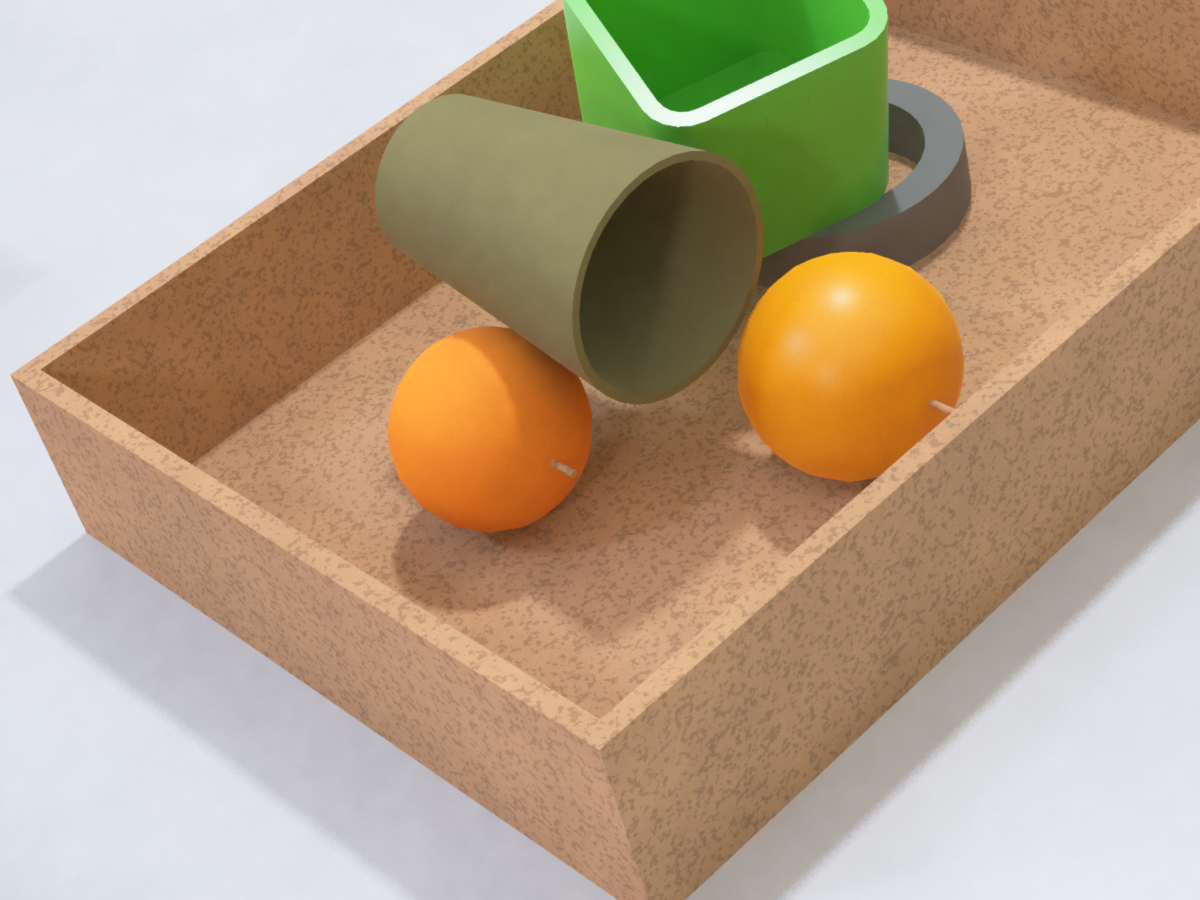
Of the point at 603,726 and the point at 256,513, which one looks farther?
the point at 256,513

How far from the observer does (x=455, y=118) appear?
0.81 metres

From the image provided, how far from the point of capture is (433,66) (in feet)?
3.57

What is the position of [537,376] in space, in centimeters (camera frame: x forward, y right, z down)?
(79.7, -2.0, -2.4)

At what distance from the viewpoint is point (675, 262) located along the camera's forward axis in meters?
0.82

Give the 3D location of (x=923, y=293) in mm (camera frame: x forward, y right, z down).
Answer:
(780, 103, -50)

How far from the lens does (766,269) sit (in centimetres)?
89.9

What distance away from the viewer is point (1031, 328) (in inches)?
33.61

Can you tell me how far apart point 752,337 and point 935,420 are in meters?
0.06

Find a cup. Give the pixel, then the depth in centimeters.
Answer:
(543, 221), 76.1 centimeters

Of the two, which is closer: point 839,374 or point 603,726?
point 603,726

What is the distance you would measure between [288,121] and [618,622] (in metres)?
0.38

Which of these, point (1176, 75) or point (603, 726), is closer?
point (603, 726)

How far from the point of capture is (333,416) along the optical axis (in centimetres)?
90.4

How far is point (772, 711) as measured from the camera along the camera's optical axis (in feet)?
2.28

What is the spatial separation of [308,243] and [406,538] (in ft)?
0.42

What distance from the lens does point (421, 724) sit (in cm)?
74.1

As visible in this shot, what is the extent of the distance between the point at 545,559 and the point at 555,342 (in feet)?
0.29
